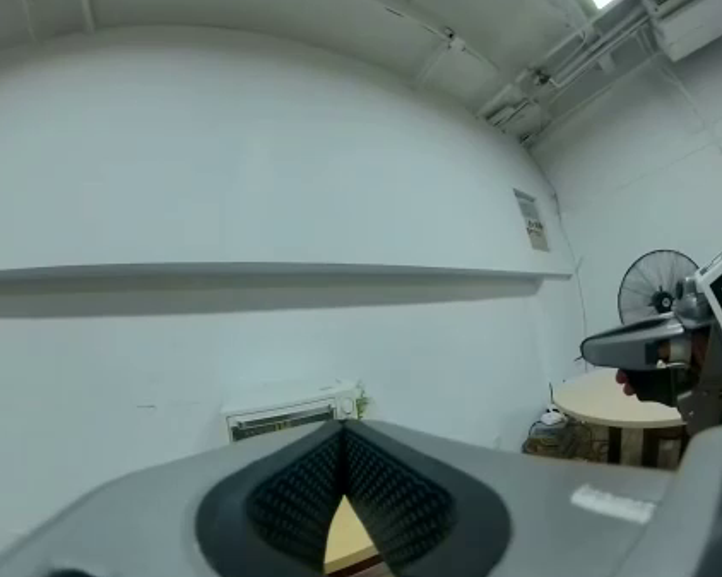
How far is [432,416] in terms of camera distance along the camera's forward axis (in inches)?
51.62

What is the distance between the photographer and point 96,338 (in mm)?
692

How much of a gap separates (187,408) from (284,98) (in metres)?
1.55

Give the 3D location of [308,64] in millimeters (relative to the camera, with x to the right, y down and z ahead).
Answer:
(-298, -1434, 1332)

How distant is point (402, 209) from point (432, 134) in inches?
32.00

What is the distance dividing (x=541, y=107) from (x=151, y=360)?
3626 mm

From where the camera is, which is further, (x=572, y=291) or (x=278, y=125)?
(x=572, y=291)

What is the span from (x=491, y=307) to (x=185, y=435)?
192.9 centimetres

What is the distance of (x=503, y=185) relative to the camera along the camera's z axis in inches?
78.29

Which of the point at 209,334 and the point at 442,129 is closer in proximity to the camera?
the point at 209,334

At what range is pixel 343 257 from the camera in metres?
1.09

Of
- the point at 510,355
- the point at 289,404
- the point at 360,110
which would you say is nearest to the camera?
the point at 289,404

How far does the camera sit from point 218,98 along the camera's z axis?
994mm

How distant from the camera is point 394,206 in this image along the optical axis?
1.31 meters

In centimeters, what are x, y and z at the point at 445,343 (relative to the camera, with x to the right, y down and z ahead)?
(49.9, 31.8, 147.2)

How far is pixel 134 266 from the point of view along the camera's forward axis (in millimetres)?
719

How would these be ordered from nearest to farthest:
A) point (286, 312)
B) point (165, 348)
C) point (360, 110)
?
point (165, 348) < point (286, 312) < point (360, 110)

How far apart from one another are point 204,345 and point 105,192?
2.390 feet

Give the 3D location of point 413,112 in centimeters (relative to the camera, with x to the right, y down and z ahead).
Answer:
(39.2, -126.2, 165.8)

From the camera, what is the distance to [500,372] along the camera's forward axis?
1.66 meters

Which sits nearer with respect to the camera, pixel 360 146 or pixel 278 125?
pixel 278 125

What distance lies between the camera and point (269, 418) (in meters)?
0.69

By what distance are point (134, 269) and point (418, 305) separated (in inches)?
53.33
